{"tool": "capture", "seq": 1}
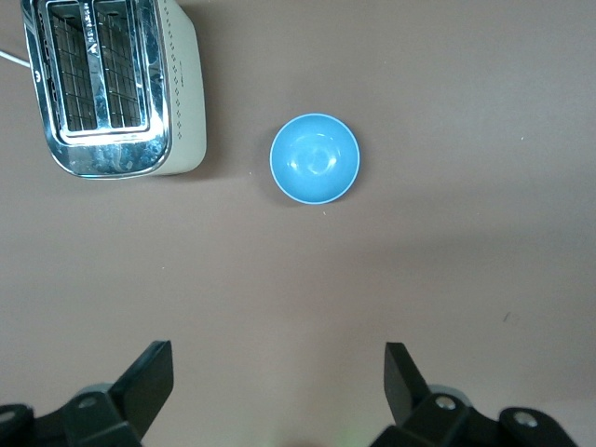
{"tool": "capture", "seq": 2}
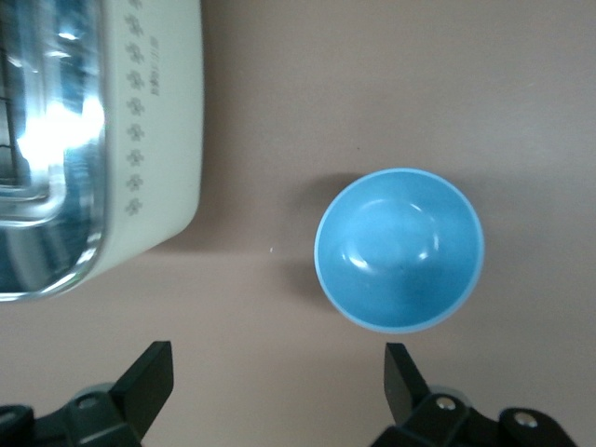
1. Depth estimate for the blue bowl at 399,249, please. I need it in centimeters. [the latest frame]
Estimated at 32.5 cm.
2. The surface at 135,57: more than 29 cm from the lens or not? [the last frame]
no
